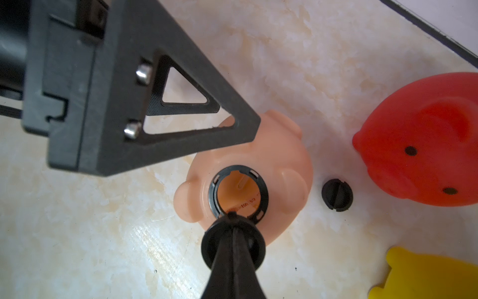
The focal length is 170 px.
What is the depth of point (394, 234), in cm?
19.8
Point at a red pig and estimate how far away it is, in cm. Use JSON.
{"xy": [424, 145], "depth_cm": 13.1}
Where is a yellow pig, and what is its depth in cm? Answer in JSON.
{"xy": [427, 274], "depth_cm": 14.9}
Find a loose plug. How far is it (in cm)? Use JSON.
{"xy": [337, 194], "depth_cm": 20.3}
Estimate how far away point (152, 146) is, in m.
0.08
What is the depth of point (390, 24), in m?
0.25
